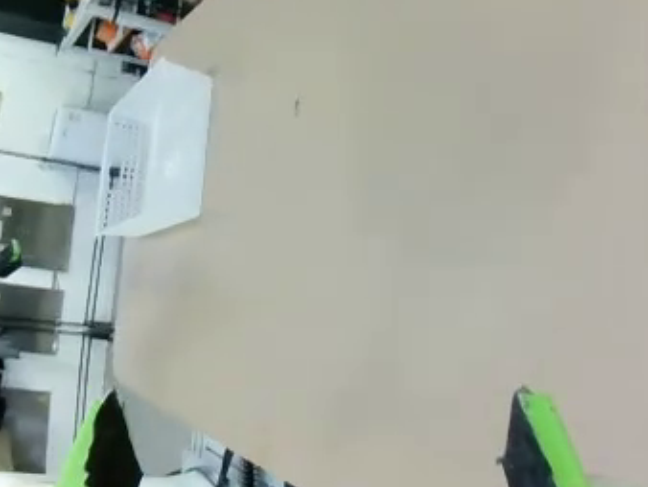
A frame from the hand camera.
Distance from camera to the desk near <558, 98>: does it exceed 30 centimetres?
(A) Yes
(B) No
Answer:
A
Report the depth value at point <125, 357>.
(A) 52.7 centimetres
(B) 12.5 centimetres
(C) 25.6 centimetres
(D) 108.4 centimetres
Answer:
D
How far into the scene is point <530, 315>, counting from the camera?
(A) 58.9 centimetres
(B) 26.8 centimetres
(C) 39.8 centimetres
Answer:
C
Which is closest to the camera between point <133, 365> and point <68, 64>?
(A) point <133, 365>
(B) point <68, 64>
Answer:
A
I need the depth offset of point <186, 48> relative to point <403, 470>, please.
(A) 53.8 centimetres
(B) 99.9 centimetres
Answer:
A
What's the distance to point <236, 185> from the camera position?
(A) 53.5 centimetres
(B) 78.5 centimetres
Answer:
B
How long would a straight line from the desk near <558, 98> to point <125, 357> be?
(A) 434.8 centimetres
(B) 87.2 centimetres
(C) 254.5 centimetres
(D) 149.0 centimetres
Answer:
B
